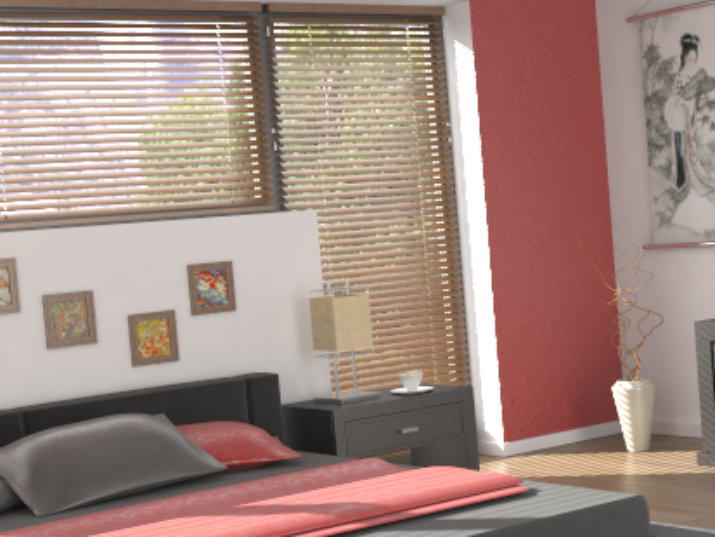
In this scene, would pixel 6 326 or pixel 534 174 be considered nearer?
pixel 6 326

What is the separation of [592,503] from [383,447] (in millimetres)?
1925

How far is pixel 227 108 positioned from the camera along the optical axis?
6504mm

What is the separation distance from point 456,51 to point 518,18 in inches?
13.6

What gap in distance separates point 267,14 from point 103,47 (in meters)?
0.79

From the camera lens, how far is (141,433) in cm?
509

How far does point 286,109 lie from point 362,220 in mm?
646

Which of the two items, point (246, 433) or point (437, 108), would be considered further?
point (437, 108)

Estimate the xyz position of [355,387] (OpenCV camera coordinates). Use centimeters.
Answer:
(-1, 48, 623)

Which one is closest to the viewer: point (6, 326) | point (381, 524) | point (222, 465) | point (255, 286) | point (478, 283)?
point (381, 524)

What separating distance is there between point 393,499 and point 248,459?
44.8 inches

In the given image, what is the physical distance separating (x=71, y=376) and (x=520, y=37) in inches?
109

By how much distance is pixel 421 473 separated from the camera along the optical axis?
4.60m

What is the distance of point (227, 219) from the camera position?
6151mm

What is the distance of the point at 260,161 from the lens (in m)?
6.56

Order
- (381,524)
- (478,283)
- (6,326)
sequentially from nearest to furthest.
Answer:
1. (381,524)
2. (6,326)
3. (478,283)

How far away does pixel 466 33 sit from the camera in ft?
23.2

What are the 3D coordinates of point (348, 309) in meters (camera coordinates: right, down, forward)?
(-0.03, 0.16, 6.11)

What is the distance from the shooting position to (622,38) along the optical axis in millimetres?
7370

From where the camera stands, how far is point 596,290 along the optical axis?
7456 millimetres

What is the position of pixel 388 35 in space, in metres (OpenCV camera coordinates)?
(0.14, -1.06, 7.00)

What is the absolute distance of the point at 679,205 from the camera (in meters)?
7.13

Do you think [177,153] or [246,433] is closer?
[246,433]
